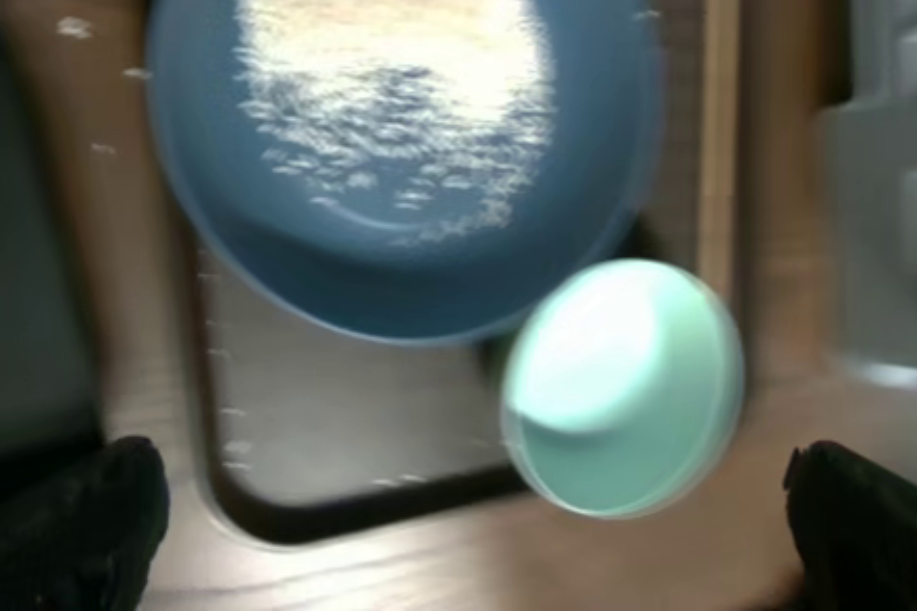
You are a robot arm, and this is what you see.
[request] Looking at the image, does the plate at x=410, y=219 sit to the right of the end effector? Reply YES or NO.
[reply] NO
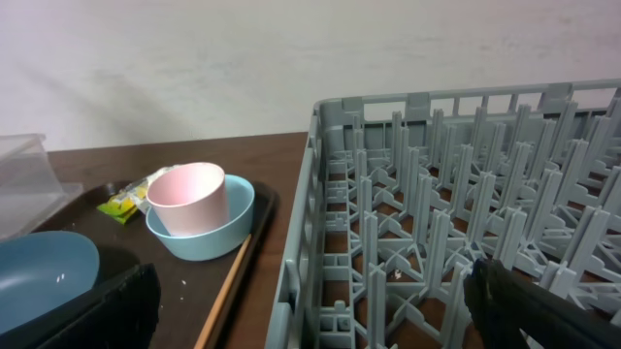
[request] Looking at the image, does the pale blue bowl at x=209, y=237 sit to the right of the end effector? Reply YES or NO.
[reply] NO
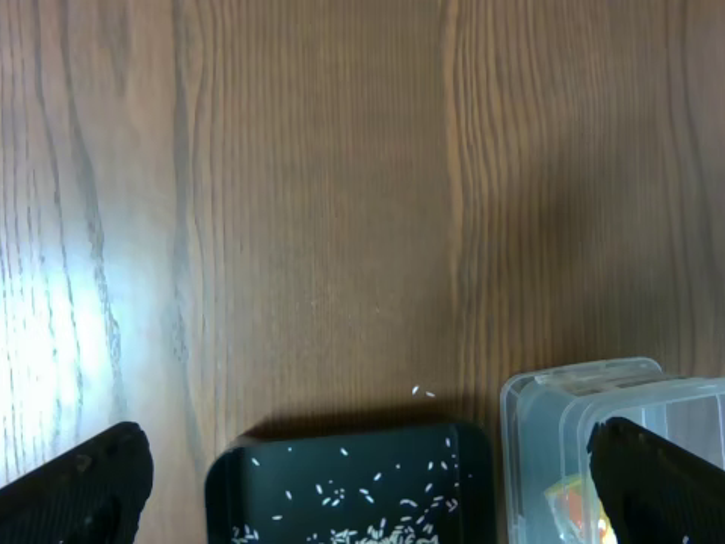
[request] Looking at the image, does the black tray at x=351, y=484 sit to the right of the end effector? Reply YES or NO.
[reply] NO
